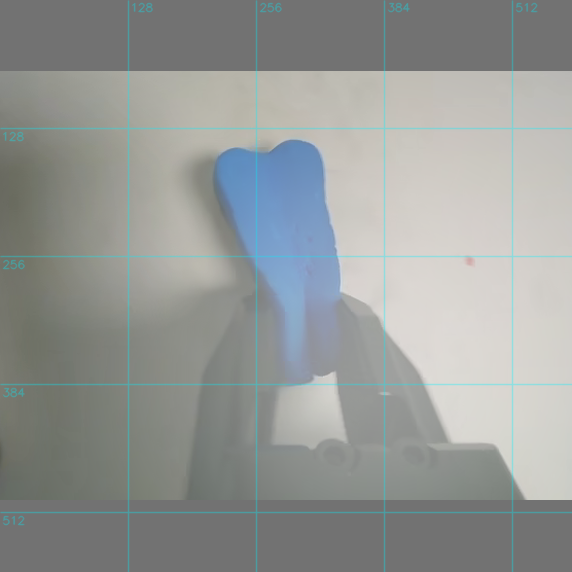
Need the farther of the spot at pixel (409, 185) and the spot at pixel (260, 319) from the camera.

spot at pixel (409, 185)

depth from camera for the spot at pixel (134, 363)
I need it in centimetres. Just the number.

14.3

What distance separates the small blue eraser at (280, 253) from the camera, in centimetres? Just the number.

11.7

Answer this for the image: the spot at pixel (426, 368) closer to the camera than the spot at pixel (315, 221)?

No.

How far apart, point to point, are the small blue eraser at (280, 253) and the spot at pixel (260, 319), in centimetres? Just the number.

2.3

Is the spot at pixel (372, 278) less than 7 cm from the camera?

No.

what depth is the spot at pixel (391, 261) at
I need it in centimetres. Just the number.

16.0

